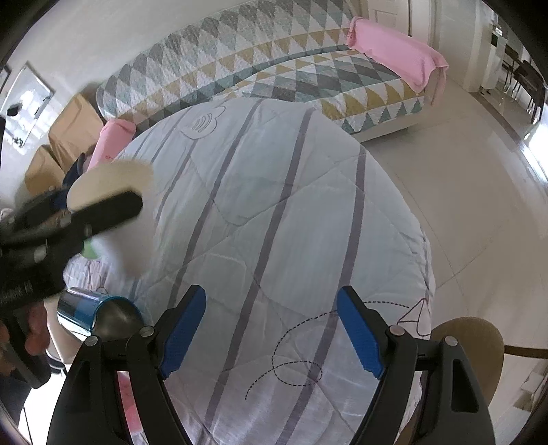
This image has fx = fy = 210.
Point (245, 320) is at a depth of 143 mm.
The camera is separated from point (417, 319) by 112 mm.
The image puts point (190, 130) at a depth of 242 mm.
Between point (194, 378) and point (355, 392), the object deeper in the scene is point (194, 378).
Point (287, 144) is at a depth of 188 mm.
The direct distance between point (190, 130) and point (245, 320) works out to 239 mm.
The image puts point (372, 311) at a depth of 85 mm.
